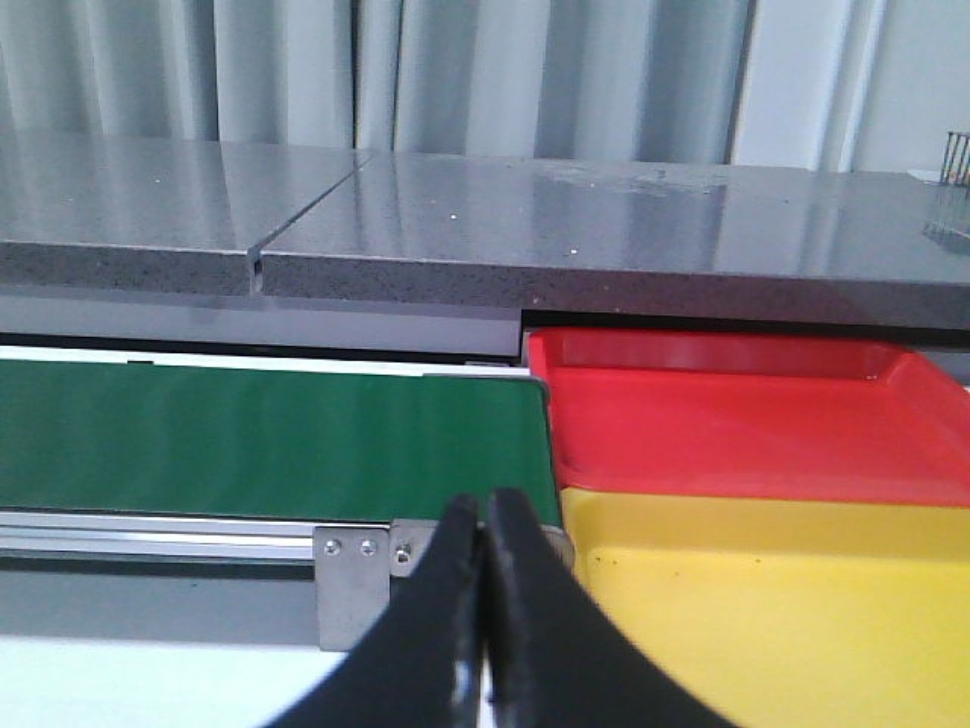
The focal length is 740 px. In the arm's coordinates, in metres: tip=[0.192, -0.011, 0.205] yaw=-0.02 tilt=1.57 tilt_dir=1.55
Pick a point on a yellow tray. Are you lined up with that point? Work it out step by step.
Yellow tray: at (796, 613)
Where the gripper would land if lowered straight down: below the picture
Offset right in the picture ≈ 0.151 m
Offset up in the picture ≈ 0.211 m
Picture right, in the arm's axes = (cos(yaw), sin(yaw)) = (cos(-0.02), sin(-0.02)) = (1.000, -0.020)
Picture up, in the arm's axes = (-sin(yaw), cos(yaw)) = (0.020, 1.000)
Move = offset right × picture right + offset up × picture up = 0.151 × (1.000, -0.020) + 0.211 × (0.020, 1.000) = (0.155, 0.208) m
New position = tip + move = (0.192, -0.011) + (0.155, 0.208) = (0.347, 0.197) m
Distance to move = √(0.155² + 0.208²) = 0.259 m
Lined up (within 0.02 m)? 0.259 ≥ 0.02, so no
